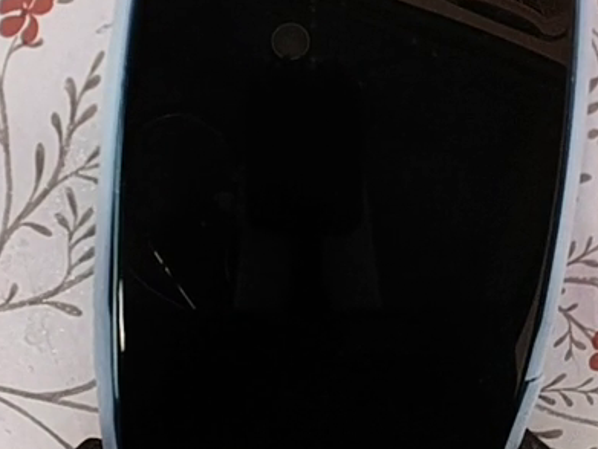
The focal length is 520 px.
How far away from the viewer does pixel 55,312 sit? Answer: 93 mm
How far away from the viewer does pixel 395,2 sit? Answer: 77 mm
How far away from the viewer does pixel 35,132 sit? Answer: 87 mm
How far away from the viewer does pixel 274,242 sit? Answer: 83 mm
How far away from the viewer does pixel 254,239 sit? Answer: 83 mm
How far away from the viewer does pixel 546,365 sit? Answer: 93 mm
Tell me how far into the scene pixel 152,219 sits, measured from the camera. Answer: 83 mm
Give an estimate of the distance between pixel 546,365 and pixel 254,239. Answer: 63 mm
